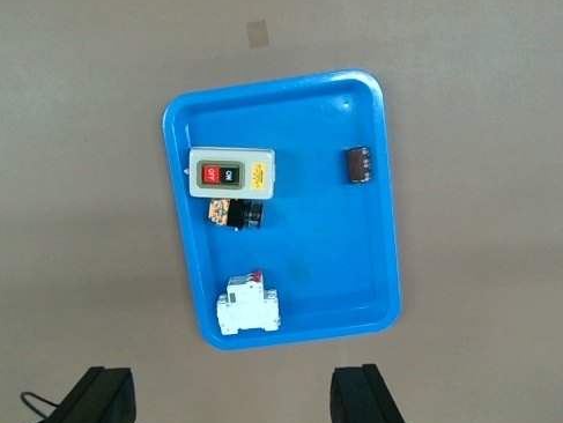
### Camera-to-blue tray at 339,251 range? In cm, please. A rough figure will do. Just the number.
59

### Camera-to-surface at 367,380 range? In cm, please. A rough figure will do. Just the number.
16

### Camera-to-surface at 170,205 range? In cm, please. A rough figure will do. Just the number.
58

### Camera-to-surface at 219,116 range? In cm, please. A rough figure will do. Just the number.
56

